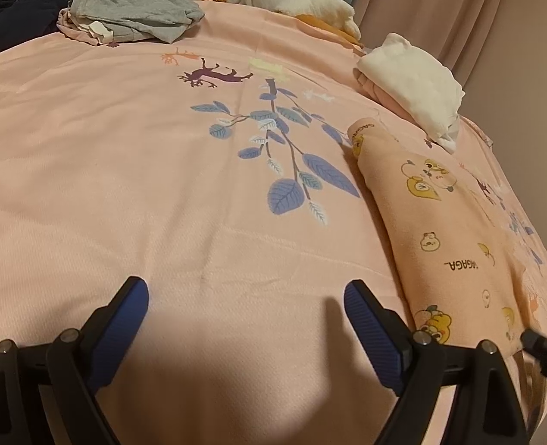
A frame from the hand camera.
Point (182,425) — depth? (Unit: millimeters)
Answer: about 68 millimeters
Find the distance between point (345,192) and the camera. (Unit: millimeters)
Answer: about 200 millimeters
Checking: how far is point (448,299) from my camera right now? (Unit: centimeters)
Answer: about 12.2 centimeters
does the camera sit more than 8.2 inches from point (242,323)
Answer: no
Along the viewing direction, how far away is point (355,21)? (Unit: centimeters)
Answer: about 100.9 centimeters
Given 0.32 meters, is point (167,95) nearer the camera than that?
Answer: yes
